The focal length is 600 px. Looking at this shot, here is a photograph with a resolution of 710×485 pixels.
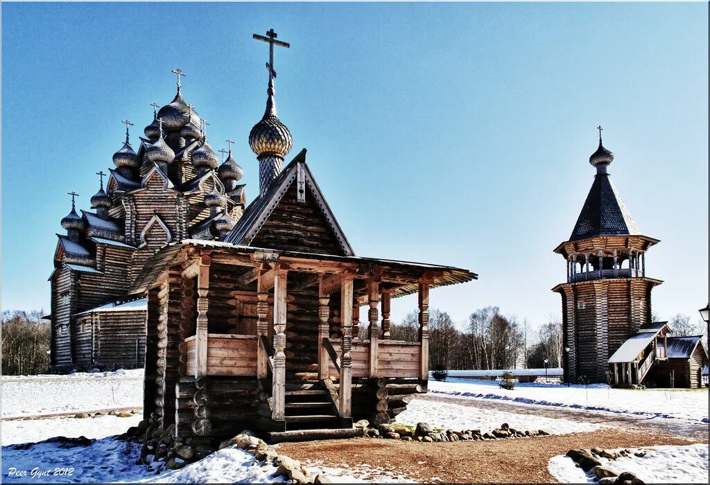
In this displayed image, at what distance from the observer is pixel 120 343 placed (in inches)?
1425

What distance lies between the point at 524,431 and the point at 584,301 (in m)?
29.0

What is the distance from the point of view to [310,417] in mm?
12016

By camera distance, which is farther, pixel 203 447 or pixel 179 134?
pixel 179 134

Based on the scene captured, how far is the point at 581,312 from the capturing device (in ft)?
130

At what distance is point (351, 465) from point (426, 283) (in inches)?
229

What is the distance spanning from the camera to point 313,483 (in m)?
7.61

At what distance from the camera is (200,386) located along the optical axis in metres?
11.8

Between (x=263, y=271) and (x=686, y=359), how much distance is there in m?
33.3

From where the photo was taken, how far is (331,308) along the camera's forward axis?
51.9 ft

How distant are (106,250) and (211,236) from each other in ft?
23.6

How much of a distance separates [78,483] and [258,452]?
3.81 m

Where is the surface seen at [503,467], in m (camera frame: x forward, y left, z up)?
(8.98, -2.23, -3.38)

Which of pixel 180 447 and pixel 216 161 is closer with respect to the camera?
pixel 180 447

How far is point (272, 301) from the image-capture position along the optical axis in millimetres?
13836

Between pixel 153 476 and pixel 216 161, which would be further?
pixel 216 161

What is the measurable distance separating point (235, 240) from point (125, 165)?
107ft

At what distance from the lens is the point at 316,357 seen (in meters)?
15.1

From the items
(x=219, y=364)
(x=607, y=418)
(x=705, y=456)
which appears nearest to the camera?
(x=705, y=456)

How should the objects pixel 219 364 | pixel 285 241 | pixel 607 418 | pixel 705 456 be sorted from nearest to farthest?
pixel 705 456 < pixel 219 364 < pixel 285 241 < pixel 607 418

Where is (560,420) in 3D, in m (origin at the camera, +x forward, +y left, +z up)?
(16.80, -5.77, -5.02)

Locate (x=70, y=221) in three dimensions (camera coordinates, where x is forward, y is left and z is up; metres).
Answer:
(40.41, 19.23, 1.43)

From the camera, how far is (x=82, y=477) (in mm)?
11445
